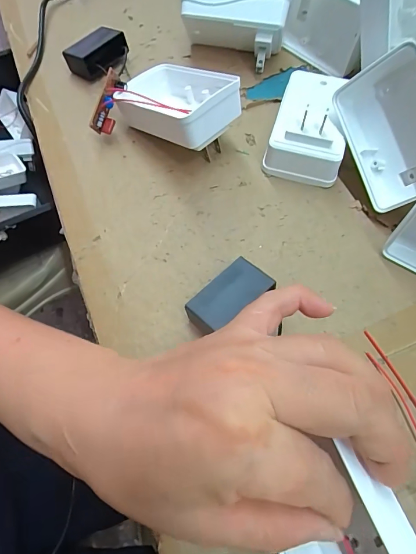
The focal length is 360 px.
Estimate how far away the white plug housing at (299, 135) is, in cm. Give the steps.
Edge pixels: (323, 74), (297, 182)
Actual size ≈ 8.2 cm
Size in the image = √((323 - 297)² + (182 - 74)²) = 111 px
Depth = focal length · actual size / size in the image = 360 · 8.2 / 111 = 26.6 cm
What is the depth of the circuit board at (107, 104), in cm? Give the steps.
Edge pixels: (118, 76), (99, 134)
Actual size ≈ 4.6 cm
Size in the image = √((118 - 99)² + (134 - 76)²) = 61 px
Depth = focal length · actual size / size in the image = 360 · 4.6 / 61 = 27.1 cm
